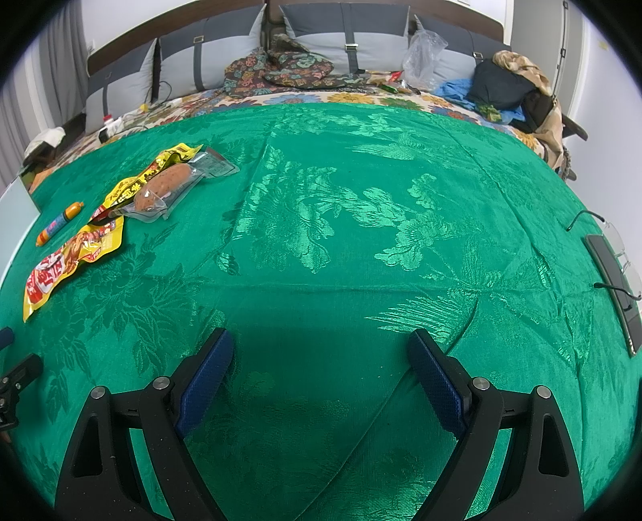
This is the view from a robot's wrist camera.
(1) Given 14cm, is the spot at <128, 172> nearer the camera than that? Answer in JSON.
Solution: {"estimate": false}
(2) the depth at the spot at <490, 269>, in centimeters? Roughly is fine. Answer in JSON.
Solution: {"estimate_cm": 14}
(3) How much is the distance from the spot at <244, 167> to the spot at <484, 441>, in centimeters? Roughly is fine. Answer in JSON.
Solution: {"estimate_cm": 25}
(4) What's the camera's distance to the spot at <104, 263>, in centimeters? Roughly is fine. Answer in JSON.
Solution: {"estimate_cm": 15}
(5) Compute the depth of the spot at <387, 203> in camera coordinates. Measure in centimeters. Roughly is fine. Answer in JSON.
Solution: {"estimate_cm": 18}
